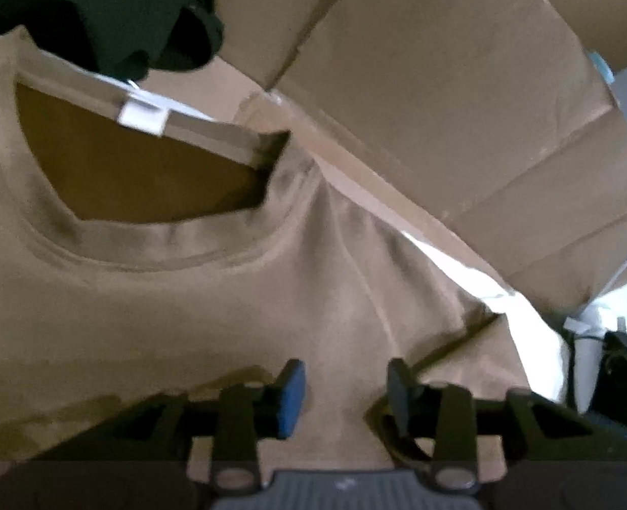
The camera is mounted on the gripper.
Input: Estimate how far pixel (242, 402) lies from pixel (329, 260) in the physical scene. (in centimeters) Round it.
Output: 13 centimeters
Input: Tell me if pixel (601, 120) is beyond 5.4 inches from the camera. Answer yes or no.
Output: Yes
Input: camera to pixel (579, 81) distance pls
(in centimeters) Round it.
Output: 22 centimeters
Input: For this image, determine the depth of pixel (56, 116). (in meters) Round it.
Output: 0.15 meters
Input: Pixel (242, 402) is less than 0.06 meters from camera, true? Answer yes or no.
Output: No
